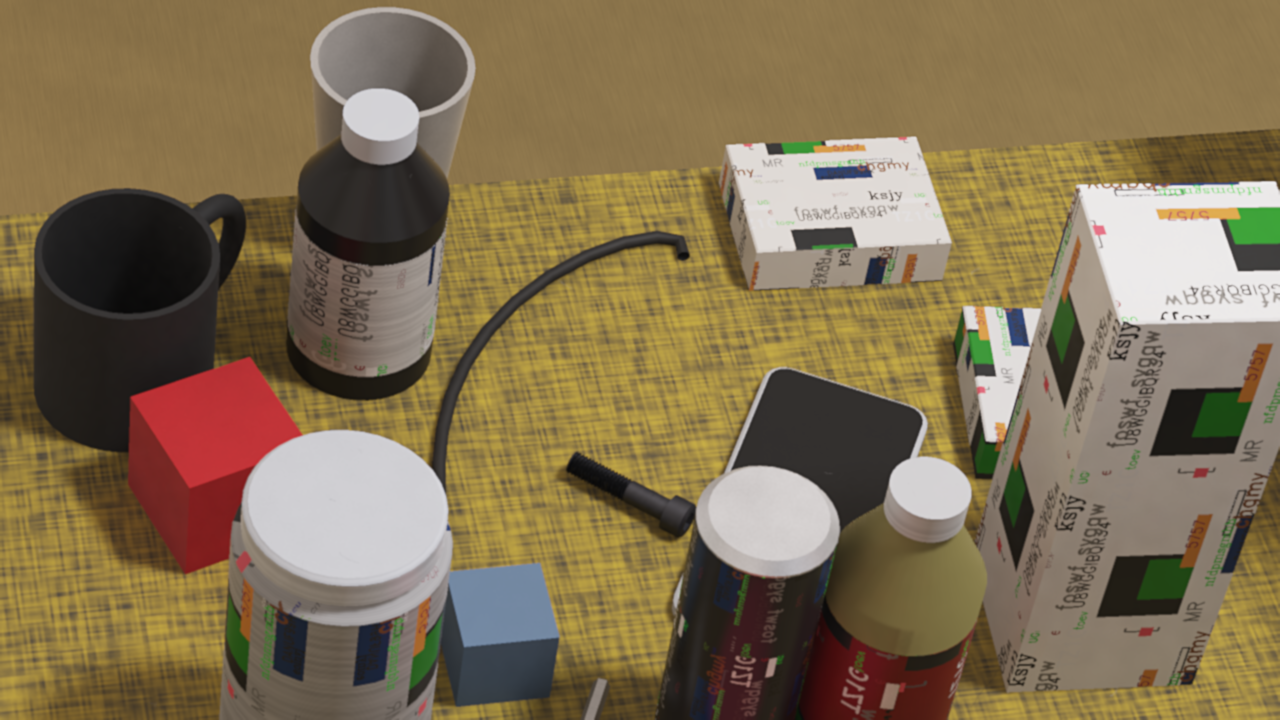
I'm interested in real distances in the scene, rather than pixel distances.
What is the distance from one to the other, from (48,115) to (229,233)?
1.05m

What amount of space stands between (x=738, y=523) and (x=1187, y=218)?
0.661ft

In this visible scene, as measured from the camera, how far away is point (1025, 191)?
1698 mm

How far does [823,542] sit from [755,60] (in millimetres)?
1372

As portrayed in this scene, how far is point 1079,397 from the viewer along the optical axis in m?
1.39

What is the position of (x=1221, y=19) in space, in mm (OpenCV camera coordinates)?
(435, -255, 2797)

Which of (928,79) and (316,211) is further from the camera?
(928,79)

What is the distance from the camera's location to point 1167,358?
4.455 ft

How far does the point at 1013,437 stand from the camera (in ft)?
4.84

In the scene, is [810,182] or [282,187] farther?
[282,187]

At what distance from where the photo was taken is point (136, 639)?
1.46 metres

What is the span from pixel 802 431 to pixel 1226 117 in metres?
1.23

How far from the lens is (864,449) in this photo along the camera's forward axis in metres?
1.57

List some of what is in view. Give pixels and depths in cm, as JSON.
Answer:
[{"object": "cube", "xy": [202, 455], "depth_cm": 146.0}, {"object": "bolt", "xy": [635, 494], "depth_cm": 152.9}]

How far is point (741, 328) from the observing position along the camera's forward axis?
161.7cm

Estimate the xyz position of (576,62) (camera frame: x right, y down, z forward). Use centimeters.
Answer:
(-4.5, -21.3, 267.8)

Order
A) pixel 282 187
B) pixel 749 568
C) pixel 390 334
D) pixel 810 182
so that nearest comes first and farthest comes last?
1. pixel 749 568
2. pixel 390 334
3. pixel 810 182
4. pixel 282 187

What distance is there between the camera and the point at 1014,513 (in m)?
1.48
